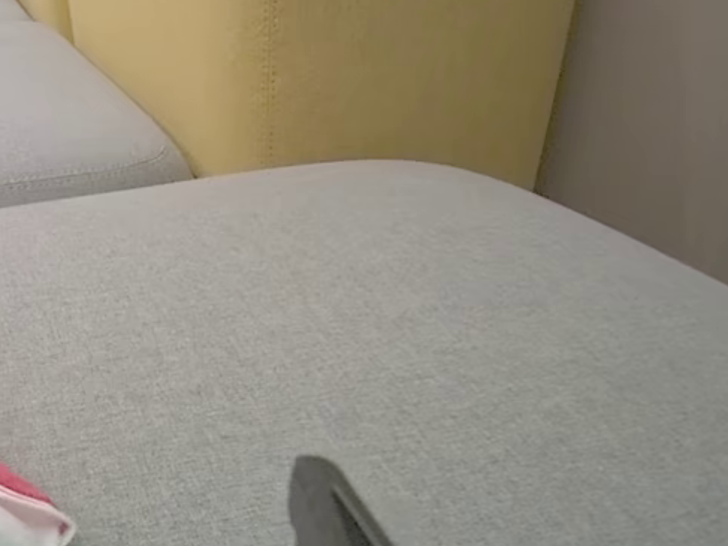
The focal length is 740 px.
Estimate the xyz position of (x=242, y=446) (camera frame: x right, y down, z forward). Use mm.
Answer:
(-39, 58, 250)

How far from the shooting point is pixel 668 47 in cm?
71.9

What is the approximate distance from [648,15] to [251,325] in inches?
21.03

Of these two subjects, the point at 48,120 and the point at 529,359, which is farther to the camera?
the point at 48,120

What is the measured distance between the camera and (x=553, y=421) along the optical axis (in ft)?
0.944

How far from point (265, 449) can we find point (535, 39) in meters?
0.600

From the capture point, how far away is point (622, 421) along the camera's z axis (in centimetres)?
29.3

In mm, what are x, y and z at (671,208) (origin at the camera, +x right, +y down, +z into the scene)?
(245, -46, 735)

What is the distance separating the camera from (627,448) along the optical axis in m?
0.279

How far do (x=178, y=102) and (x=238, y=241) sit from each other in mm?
474

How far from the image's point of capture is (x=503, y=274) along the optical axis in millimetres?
397

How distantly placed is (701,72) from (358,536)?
67.9 centimetres

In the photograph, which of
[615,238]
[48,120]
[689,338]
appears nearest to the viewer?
[689,338]

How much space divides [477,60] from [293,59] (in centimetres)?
16.6

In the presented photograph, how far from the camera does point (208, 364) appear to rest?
29.1cm

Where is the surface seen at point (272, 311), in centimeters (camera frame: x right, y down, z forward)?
(-3.9, 1.6, 33.5)

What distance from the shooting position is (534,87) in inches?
30.96

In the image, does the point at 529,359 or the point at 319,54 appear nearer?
the point at 529,359

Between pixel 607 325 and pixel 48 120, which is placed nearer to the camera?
pixel 607 325

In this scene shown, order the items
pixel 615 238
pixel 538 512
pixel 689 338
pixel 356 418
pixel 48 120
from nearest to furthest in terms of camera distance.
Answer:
pixel 538 512, pixel 356 418, pixel 689 338, pixel 615 238, pixel 48 120

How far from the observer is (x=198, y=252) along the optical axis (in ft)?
1.281

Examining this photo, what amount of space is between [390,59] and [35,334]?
0.479 meters

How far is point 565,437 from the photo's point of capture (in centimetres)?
27.9
